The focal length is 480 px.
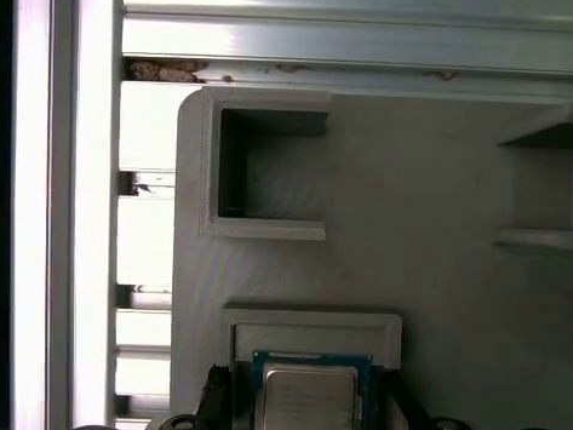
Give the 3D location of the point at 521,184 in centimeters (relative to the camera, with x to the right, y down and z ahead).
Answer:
(7.9, -1.0, 16.2)

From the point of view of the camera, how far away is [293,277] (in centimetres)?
16.2

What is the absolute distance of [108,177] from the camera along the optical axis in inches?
6.63

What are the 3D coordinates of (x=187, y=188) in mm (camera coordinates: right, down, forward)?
(-34, -9, 163)

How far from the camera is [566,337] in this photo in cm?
16.3

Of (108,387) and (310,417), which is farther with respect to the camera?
(108,387)

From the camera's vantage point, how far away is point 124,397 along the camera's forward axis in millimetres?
170

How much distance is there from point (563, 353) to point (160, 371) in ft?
0.464

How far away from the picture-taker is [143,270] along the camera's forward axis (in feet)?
0.558

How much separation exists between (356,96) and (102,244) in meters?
0.102

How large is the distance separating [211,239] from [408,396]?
0.080m

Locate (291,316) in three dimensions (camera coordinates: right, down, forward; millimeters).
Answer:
(2, 32, 152)

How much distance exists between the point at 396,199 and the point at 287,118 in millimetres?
50

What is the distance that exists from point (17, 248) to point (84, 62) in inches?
2.74

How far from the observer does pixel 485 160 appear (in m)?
0.162

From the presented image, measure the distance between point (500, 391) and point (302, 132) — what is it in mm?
112

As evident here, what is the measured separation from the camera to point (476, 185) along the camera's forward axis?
0.532 ft

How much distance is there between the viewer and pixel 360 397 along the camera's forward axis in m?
0.149

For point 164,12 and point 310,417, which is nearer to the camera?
point 310,417

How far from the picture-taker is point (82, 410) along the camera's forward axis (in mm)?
169
